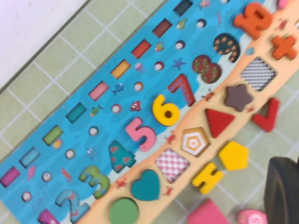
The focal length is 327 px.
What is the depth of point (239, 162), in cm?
40.2
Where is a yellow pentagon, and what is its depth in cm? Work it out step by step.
Pixel: (232, 155)
Edges: (217, 155), (248, 155)
Apparent size = 248 − 217 = 31 px
True size ≈ 3.7 cm
Distance = focal length × true size / apparent size = 327 × 3.7 / 31 = 39.0 cm
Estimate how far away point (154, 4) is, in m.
0.47
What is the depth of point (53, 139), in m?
0.43
